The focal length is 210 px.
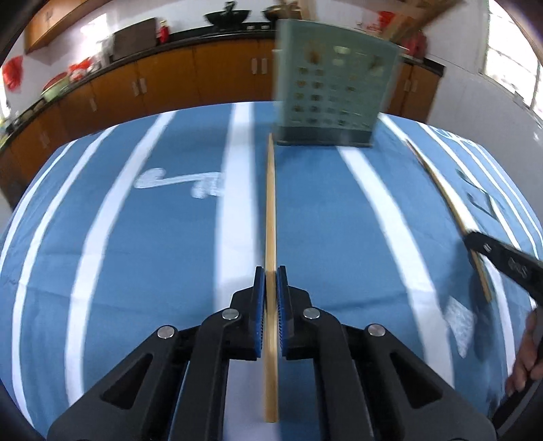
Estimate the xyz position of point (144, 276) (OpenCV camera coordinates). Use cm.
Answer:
(-8.8, 3.9, 12.3)

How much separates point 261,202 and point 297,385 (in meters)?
0.13

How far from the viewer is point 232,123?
0.852 feet

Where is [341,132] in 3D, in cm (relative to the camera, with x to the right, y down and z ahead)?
(8.2, -10.3, 22.0)

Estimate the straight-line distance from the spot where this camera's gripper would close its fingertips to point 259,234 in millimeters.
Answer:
32

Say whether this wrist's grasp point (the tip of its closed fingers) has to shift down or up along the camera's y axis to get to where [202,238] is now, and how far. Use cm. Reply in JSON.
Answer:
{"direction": "up", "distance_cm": 2.2}

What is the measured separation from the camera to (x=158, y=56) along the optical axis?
79.5 cm

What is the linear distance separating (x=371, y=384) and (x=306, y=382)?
5.8 cm

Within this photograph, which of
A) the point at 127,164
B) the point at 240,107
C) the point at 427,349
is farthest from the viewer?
the point at 240,107

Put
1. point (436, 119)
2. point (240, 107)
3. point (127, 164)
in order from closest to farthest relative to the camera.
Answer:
point (127, 164)
point (240, 107)
point (436, 119)

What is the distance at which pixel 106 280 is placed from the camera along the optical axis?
0.12 metres

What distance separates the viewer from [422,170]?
0.22 metres

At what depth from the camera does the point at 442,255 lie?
13.8 cm

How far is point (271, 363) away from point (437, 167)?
318 mm

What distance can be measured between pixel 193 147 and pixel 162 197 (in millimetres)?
83

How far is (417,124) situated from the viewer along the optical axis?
335 millimetres

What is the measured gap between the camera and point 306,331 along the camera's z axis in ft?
0.22

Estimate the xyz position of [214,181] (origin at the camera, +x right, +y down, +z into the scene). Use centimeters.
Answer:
(-5.1, -3.5, 18.4)

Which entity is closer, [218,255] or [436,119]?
[218,255]

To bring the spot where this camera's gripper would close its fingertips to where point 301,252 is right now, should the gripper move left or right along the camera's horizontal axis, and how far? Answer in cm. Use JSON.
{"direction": "right", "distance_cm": 2.1}

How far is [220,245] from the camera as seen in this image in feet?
0.47

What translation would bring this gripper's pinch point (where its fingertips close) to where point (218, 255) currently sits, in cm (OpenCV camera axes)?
(-3.5, -1.1, 0.7)

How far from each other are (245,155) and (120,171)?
0.501ft

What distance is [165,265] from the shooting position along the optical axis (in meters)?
0.13

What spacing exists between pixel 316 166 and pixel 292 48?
120 millimetres

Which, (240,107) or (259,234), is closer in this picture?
(259,234)

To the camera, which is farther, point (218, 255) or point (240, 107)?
point (240, 107)
